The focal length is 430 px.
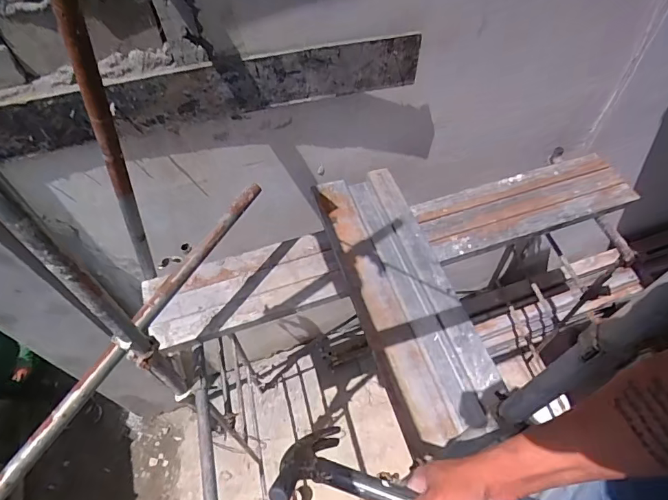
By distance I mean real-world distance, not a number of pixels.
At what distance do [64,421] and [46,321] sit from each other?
1138 millimetres

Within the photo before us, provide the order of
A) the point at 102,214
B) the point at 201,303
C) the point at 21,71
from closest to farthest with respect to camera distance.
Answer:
the point at 21,71 → the point at 201,303 → the point at 102,214

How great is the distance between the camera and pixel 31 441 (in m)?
1.065

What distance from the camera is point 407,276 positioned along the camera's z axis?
1597 mm

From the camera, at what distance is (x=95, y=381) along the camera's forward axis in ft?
3.770

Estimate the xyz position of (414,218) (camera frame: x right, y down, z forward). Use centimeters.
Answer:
(32.8, -12.8, 176.9)

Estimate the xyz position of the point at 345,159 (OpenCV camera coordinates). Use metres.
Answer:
(0.049, -0.393, 1.883)

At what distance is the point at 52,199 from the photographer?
64.70 inches

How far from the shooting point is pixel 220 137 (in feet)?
5.367

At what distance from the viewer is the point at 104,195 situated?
5.612ft

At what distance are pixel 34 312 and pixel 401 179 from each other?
1787mm

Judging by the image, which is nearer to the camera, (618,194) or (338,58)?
(338,58)

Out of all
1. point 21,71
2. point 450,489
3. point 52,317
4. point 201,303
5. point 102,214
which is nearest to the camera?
point 450,489

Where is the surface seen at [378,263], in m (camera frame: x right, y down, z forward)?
(0.167, 0.050, 1.625)

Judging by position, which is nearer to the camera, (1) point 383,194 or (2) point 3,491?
(2) point 3,491

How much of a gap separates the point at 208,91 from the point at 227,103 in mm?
76

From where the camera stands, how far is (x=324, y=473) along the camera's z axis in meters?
0.510

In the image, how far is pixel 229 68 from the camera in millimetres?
1408

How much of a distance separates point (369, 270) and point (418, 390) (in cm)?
46.8

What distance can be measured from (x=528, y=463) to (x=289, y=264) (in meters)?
1.293

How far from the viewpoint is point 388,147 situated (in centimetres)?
186.4

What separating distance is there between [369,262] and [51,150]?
1.156m

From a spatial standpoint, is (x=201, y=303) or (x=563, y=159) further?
(x=563, y=159)
